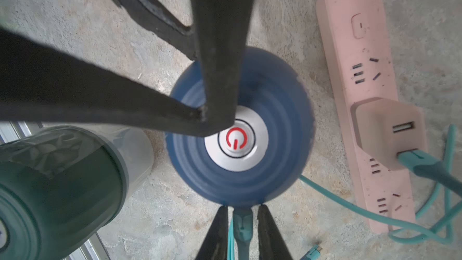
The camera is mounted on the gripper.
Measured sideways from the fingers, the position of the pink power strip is 9.0 cm right.
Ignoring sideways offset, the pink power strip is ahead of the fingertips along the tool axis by 10.9 cm.
